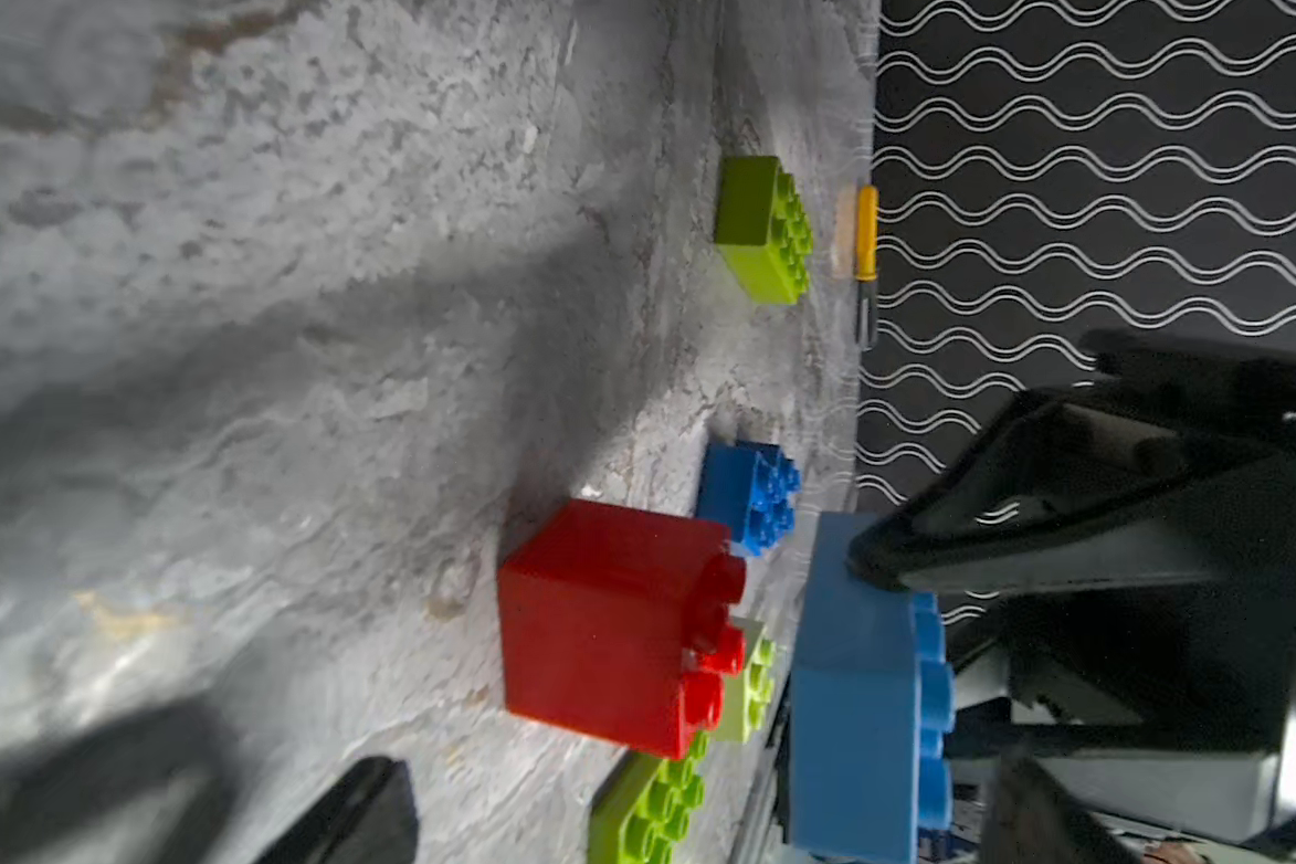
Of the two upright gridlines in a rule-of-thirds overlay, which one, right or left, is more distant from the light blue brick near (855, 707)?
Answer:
Left.
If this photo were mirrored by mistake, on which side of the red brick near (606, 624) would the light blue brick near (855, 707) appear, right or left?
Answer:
Left.
